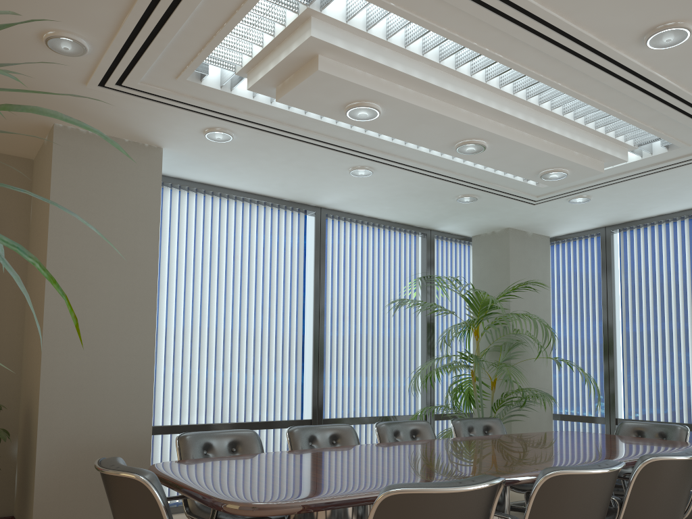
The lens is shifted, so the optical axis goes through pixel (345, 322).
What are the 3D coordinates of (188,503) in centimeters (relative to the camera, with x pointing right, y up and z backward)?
(-99, -114, -375)

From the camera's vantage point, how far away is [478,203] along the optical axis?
6212mm

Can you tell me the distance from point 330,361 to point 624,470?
306 centimetres

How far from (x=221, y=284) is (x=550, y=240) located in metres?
4.37

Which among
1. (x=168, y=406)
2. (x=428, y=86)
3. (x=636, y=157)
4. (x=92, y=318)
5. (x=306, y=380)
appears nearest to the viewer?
(x=428, y=86)

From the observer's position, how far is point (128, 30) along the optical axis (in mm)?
3087

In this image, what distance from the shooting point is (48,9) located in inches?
116

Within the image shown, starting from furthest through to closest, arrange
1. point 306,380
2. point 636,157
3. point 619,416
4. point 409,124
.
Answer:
point 619,416 > point 306,380 > point 636,157 > point 409,124

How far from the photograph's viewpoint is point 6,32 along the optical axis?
10.3 ft

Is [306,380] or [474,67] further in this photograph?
[306,380]

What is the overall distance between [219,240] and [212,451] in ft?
7.99

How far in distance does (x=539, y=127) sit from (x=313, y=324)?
309cm

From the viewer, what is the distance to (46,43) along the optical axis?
3.21 m

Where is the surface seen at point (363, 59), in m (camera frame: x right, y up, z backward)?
(0.09, 1.41, -3.19)

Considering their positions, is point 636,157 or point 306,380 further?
point 306,380

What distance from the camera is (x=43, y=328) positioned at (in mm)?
4180

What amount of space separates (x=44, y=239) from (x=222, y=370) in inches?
81.1

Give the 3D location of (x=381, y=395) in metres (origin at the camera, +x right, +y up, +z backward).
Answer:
(0.41, -0.84, -6.89)

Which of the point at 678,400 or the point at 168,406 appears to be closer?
the point at 168,406

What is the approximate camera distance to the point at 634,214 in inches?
258

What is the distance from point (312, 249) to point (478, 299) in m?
1.85

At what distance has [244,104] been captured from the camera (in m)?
3.96

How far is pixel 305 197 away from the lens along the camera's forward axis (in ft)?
19.9
